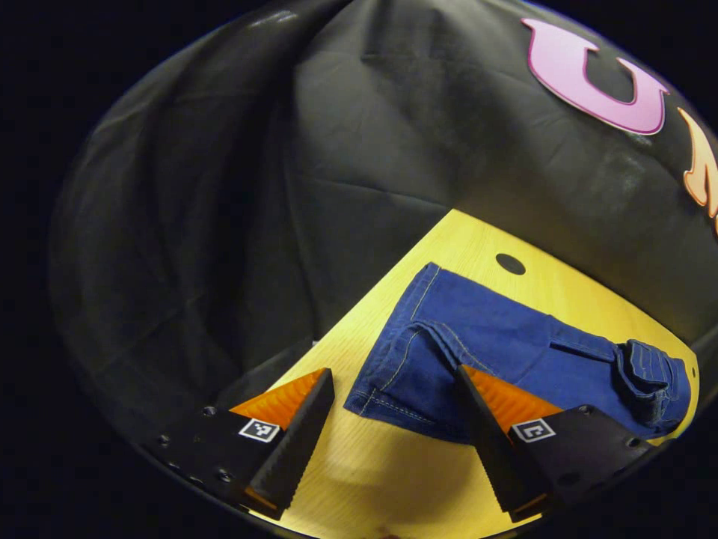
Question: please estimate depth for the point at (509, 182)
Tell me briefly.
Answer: Its depth is about 12.3 in.

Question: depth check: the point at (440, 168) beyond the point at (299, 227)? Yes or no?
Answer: no

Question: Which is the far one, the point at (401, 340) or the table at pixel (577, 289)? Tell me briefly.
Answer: That's the table at pixel (577, 289).

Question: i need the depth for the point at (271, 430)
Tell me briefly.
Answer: Maybe 2.6 in.

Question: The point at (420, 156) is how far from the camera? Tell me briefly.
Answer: 14.3 in or so.

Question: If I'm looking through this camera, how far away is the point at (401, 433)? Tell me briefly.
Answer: About 4.4 in.

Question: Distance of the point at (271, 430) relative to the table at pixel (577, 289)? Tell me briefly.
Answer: roughly 17.2 in

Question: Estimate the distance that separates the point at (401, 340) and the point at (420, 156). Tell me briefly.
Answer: About 13.8 in, straight-line.

